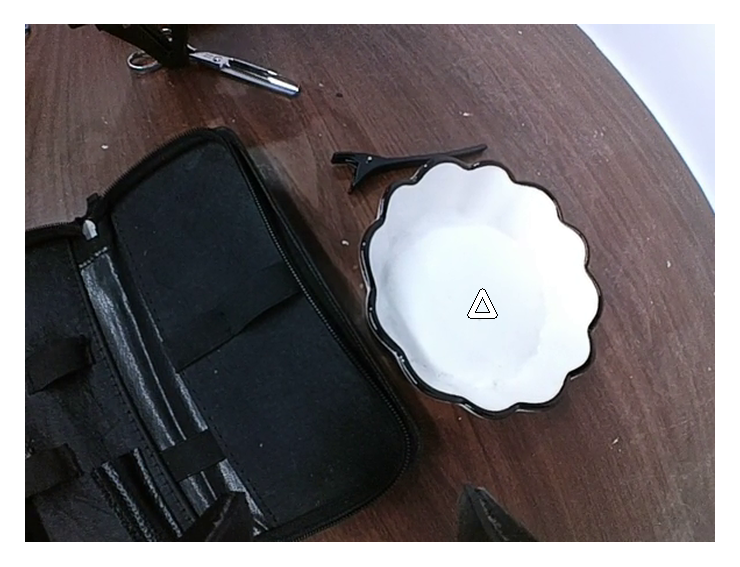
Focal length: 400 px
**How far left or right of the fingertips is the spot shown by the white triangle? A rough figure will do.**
right by 8 cm

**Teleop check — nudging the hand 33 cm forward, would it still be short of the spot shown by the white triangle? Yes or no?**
no

